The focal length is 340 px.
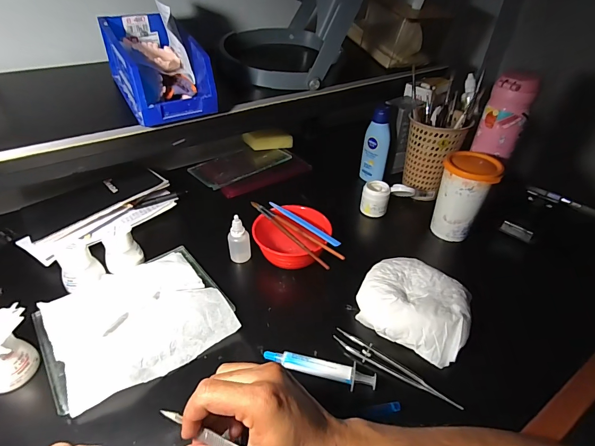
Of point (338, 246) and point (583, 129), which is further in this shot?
point (583, 129)

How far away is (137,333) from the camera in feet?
1.262

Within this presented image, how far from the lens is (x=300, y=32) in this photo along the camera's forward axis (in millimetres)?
643

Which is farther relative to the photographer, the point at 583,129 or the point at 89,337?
the point at 583,129

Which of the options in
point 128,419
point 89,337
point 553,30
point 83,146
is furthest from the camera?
point 553,30

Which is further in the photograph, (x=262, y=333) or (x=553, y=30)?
(x=553, y=30)

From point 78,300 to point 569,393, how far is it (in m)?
0.555

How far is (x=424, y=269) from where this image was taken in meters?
0.449

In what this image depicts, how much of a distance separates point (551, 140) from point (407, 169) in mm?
627

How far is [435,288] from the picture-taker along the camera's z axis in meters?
0.421

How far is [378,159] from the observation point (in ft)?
2.122

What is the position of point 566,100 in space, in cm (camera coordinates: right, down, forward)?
(69.1, -31.7, 89.7)

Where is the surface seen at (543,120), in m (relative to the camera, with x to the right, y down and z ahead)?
(0.682, -0.287, 0.966)

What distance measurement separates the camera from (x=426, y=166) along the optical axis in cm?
59.6

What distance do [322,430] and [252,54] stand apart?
2.095 ft

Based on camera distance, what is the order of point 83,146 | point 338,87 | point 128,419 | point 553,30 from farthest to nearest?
point 553,30 > point 338,87 > point 83,146 > point 128,419

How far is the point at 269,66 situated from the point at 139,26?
269mm

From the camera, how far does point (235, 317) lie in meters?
0.407

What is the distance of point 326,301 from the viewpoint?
0.446 metres

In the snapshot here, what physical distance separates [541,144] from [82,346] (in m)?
1.184

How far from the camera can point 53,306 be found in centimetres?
39.3

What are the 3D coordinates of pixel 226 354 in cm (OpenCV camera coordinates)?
(-8.2, 14.9, 38.4)

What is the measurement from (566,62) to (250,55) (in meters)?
0.778
